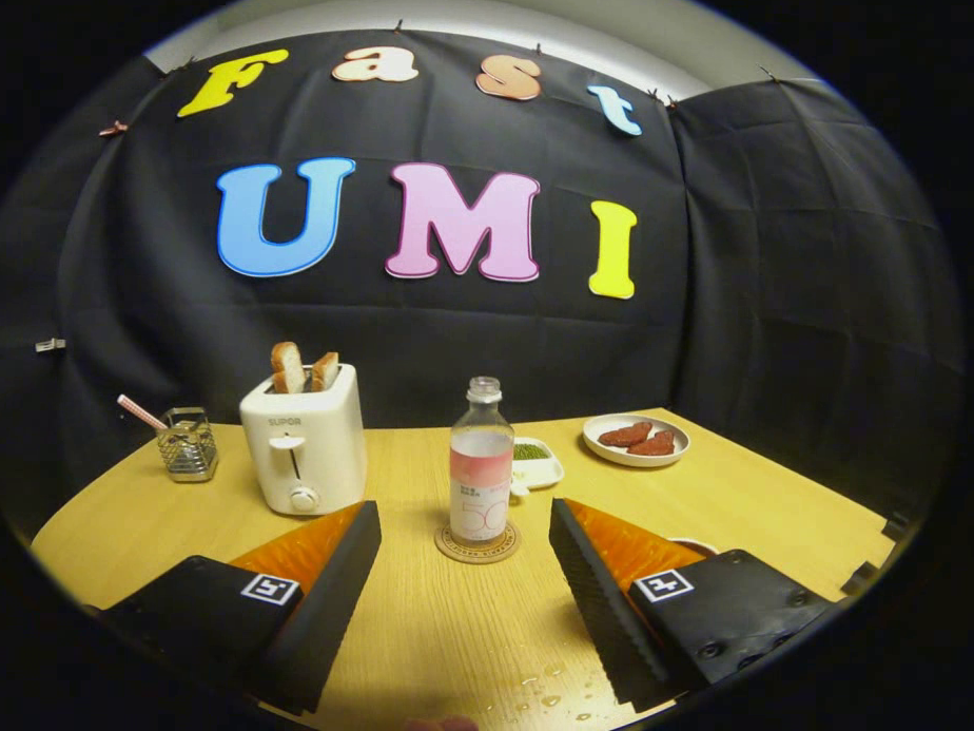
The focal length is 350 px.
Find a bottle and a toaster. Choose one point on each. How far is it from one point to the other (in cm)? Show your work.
Bottle: at (483, 434), depth: about 28.8 cm
Toaster: at (305, 426), depth: about 31.4 cm
Offset in the image plane: about 17.7 cm
Depth offset = 31.4 - 28.8 = 2.6 cm
Straight-line distance = sqrt(offset in the image plane^2 + depth offset^2) = sqrt(17.7^2 + 2.6^2) = 17.9 cm
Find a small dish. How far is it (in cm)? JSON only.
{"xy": [539, 474], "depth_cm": 46.4}
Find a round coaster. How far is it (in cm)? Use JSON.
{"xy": [478, 555], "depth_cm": 30.1}
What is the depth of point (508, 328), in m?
0.777
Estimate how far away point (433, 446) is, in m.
0.570
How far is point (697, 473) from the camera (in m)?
0.447
